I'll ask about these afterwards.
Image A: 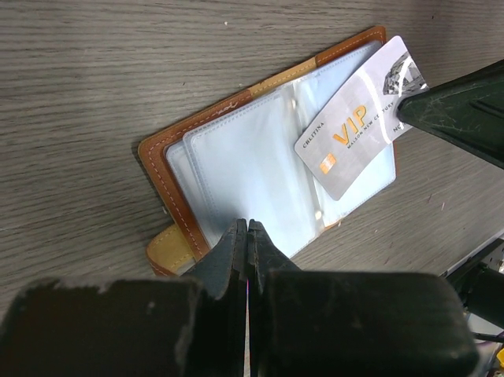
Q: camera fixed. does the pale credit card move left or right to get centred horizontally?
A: left
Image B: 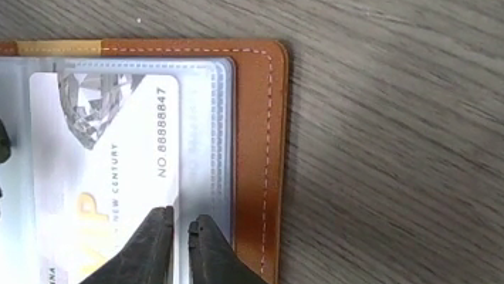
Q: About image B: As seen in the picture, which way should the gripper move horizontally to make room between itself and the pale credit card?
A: right
